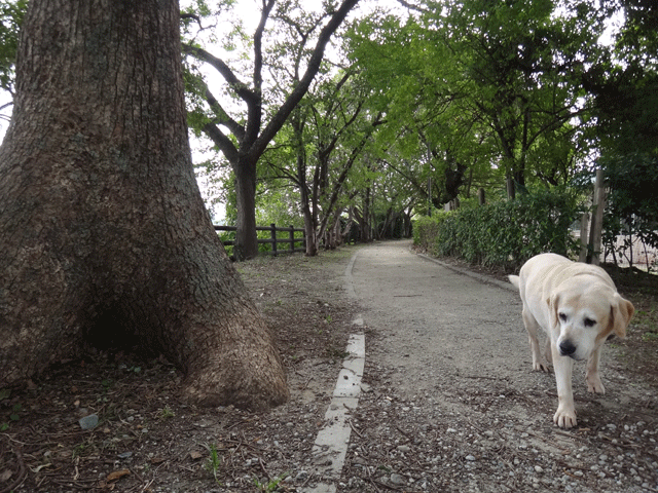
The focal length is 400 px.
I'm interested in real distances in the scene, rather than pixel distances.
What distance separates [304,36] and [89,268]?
42.9ft

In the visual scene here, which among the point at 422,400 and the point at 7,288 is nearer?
the point at 7,288

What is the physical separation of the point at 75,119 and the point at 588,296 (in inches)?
139

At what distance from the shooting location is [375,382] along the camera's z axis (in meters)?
3.29

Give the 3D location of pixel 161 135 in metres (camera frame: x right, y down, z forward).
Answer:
(-1.27, -0.85, 3.00)

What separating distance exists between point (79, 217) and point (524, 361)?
3.94m

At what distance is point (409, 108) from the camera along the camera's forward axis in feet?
36.7

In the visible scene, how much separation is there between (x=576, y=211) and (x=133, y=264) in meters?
7.31

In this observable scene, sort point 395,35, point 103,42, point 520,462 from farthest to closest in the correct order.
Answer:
point 395,35
point 103,42
point 520,462

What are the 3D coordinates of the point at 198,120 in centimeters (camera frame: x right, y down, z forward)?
(-291, -282, 884)

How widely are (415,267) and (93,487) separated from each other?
37.5ft

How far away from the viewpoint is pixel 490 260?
9672mm

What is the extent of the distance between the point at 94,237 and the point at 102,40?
140 cm

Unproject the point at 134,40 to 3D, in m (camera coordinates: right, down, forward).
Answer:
(-1.43, -1.51, 2.89)

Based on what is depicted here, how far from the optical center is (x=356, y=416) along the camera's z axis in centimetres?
266

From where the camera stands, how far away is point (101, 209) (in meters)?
2.72

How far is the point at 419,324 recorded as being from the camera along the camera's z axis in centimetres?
529

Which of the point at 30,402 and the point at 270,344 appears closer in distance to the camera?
the point at 30,402

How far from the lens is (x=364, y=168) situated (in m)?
21.5

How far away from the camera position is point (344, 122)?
16.9 m

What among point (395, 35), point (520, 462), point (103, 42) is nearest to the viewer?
point (520, 462)

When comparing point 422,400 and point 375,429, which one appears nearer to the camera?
point 375,429

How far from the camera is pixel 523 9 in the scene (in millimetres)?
7520
